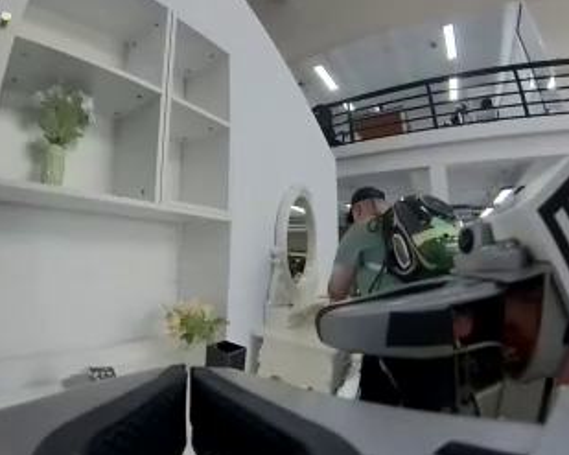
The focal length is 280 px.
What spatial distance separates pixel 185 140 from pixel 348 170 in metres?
4.050

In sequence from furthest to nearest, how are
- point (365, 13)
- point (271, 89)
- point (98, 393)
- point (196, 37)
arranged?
point (365, 13)
point (271, 89)
point (196, 37)
point (98, 393)

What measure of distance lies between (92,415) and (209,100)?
108.7 centimetres

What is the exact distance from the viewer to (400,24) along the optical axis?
4.495 m

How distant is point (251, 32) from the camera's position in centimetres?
159.3

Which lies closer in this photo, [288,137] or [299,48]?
[288,137]

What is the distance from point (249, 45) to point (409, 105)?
3903 mm

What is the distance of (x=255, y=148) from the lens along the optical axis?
4.947 feet

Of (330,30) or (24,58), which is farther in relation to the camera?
(330,30)

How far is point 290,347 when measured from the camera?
135.8 centimetres

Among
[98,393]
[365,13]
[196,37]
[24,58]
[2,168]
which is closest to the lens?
[98,393]

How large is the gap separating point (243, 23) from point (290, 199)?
1159 mm

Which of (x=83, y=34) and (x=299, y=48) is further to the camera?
(x=299, y=48)

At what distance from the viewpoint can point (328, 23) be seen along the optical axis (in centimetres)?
494.7

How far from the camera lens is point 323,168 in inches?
97.67

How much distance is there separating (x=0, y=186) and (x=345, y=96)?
5.574 meters

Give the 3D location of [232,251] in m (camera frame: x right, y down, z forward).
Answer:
(-0.165, 0.079, 0.902)

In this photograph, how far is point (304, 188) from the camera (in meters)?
1.925

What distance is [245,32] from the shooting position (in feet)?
5.037

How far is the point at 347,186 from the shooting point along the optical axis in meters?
5.021

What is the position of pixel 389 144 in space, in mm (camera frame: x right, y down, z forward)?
(1672, -1264, 4422)

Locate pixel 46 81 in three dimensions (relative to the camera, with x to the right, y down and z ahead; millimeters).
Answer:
(-561, -384, 475)

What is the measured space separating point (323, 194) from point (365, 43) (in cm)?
420.7
